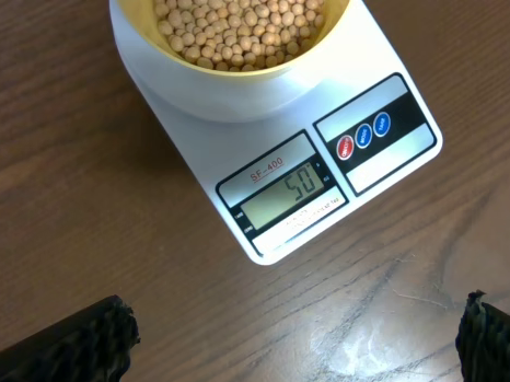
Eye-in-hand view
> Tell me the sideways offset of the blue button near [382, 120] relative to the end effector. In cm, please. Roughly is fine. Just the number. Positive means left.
-5
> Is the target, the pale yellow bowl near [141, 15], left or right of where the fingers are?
left
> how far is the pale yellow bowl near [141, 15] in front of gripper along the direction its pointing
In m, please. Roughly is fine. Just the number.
0.12
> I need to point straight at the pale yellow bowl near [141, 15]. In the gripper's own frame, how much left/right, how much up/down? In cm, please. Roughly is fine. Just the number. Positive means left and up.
[8, 8]
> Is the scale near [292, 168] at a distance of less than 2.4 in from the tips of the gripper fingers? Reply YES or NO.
NO.
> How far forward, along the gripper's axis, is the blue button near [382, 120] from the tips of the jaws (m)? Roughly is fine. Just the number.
0.16
